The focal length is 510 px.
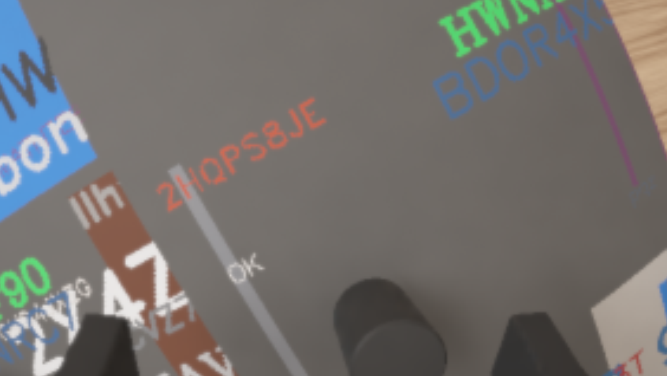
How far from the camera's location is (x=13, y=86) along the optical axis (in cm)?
13.1

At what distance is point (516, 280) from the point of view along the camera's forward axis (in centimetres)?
15.6

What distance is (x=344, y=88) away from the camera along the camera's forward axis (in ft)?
0.468

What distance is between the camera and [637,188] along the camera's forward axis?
15.8cm

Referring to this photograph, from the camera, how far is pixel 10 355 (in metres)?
0.139

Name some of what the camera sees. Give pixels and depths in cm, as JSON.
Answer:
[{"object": "cylinder", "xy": [389, 344], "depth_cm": 11.4}]

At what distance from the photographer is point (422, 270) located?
0.151 m
